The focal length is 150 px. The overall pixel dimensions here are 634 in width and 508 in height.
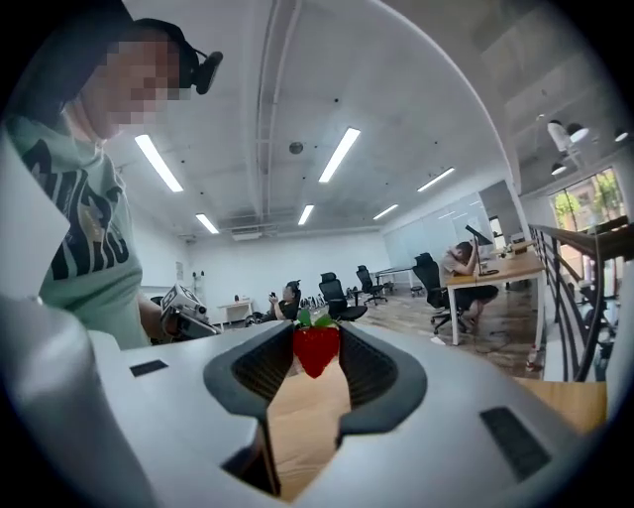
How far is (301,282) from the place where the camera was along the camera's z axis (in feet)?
17.139

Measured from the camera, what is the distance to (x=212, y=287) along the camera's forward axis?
4.376 metres

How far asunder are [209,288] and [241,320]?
1.557 metres

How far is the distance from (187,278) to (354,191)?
6396mm

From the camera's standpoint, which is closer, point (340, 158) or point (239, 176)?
point (340, 158)

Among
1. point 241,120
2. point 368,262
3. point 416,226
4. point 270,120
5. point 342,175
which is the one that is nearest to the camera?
point 241,120

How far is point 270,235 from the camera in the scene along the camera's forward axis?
5.219 m

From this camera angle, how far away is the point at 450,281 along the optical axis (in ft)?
4.370

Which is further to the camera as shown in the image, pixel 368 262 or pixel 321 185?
pixel 368 262

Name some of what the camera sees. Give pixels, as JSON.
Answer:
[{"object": "small red strawberry", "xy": [315, 350]}]

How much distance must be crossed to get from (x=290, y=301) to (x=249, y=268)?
342.3cm

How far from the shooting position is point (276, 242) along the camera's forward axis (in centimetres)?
540.2

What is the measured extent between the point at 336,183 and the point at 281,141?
2.119m

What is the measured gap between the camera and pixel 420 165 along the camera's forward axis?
366.0 centimetres

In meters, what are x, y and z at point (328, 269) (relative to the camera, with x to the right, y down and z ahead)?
(0.441, 0.725, 5.603)

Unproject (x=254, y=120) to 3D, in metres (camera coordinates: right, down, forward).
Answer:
(-0.891, -1.844, 1.630)

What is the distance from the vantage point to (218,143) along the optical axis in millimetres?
1993

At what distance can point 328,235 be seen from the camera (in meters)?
6.015
